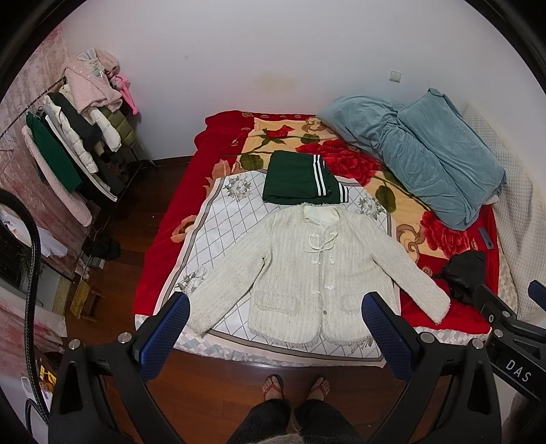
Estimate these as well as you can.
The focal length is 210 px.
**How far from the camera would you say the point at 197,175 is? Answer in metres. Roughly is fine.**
Close to 1.11 m.

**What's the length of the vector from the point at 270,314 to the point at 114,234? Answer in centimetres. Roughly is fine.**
Around 168 cm, point to point.

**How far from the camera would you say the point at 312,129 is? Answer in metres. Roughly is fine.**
Approximately 1.36 m.

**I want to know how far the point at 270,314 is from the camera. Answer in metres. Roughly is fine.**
0.69 m from the camera.

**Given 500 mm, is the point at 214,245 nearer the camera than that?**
no

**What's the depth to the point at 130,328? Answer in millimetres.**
Close to 1051 mm.

